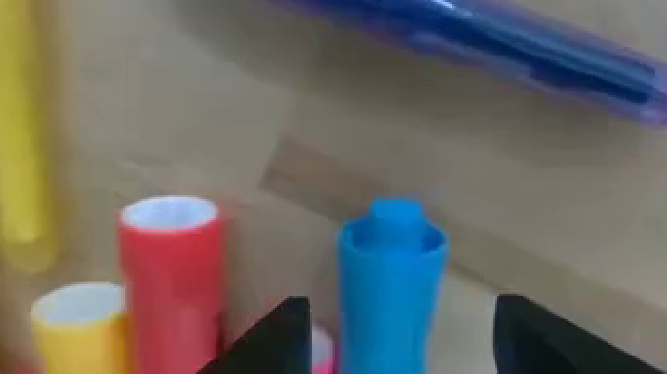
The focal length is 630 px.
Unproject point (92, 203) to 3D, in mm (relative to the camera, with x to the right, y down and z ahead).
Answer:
(-47, 3, 126)

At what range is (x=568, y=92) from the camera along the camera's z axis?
0.324 feet

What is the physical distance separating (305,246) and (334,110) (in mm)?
27

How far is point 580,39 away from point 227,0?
58 mm

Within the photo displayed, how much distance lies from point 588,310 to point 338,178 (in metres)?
0.054

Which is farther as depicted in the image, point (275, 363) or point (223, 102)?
point (223, 102)

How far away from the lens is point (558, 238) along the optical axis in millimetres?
115

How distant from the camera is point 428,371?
12.8 cm

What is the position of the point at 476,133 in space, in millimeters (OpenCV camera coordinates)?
(25, -9, 111)

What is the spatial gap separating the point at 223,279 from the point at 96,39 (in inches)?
1.92

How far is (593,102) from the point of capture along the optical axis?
99mm

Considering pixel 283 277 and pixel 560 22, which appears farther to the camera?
pixel 283 277

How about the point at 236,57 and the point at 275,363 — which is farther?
the point at 236,57

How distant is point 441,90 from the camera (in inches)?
4.31

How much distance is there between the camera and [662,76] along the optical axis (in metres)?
0.100

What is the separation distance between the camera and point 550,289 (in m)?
0.118

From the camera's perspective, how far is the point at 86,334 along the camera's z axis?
0.385 feet
